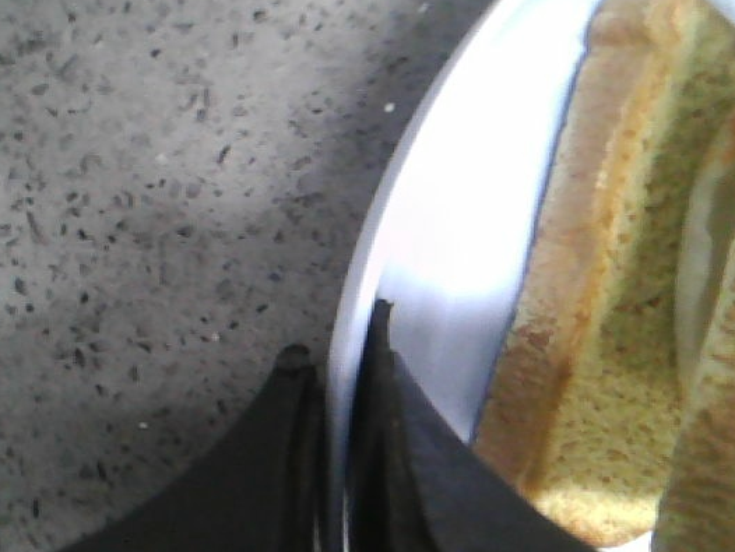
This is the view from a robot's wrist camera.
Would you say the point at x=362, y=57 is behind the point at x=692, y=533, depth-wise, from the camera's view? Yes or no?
yes
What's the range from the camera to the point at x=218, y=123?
about 13.1 cm
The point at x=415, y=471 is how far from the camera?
about 7.9 cm
